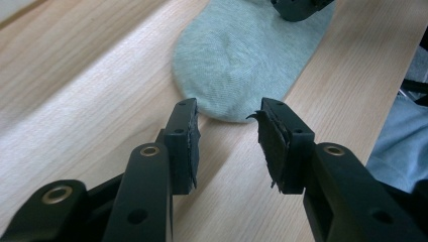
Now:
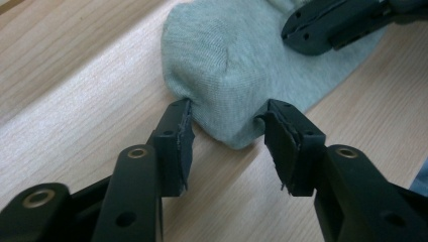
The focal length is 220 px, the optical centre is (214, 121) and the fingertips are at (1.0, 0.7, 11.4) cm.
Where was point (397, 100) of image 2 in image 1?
[357, 79]
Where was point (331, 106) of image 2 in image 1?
[307, 86]
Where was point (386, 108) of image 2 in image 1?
[349, 86]
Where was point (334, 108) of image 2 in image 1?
[310, 87]
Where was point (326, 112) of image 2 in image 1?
[304, 90]
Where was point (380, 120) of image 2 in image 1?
[346, 95]
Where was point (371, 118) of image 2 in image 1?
[339, 94]
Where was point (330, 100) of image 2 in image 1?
[306, 81]
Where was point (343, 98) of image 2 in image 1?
[316, 78]
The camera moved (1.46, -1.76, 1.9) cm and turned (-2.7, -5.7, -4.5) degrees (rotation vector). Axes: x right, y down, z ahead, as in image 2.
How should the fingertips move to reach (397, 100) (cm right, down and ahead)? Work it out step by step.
Match in image 1: (357, 79)
Lens distortion: small
With the camera's turn undone = (357, 79) rotated by (2.7, 5.7, 4.5) degrees = (396, 78)
Disparity in y = 78 - 100 = -22 px
Pixels from centre = 78 - 121 = -43 px
Depth = (focal length * move down - pixels from centre * move ahead) / disparity = (220 * (-1.76) - (-43) * 1.9) / (-22) = (-387.2 - (-81.7)) / (-22) = -305.5 / (-22) = 13.9 cm
Right of the camera = (x - centre x) * depth / focal length = (397 - 214) * 13.9 / 220 = 11.6 cm
Down from the camera = (y - centre y) * depth / focal length = (100 - 121) * 13.9 / 220 = -1.3 cm
Offset = (right, down, depth) - fingertips = (11.6, -1.3, 13.9) - (1.0, 0.7, 11.4) = (10.6, -2.0, 2.5) cm
Between the fingers? no
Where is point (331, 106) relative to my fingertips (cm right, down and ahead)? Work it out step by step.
Match in image 1: (307, 86)
Lens distortion: small
With the camera's turn undone = (307, 86) rotated by (2.7, 5.7, 4.5) degrees = (338, 82)
Disparity in y = 82 - 106 = -24 px
Pixels from centre = 82 - 121 = -39 px
Depth = (focal length * move down - pixels from centre * move ahead) / disparity = (220 * (-1.76) - (-39) * 1.9) / (-24) = (-387.2 - (-74.1)) / (-24) = -313.1 / (-24) = 13.0 cm
Right of the camera = (x - centre x) * depth / focal length = (331 - 214) * 13.0 / 220 = 6.9 cm
Down from the camera = (y - centre y) * depth / focal length = (106 - 121) * 13.0 / 220 = -0.9 cm
Offset = (right, down, depth) - fingertips = (6.9, -0.9, 13.0) - (1.0, 0.7, 11.4) = (5.9, -1.6, 1.6) cm
Between the fingers? no
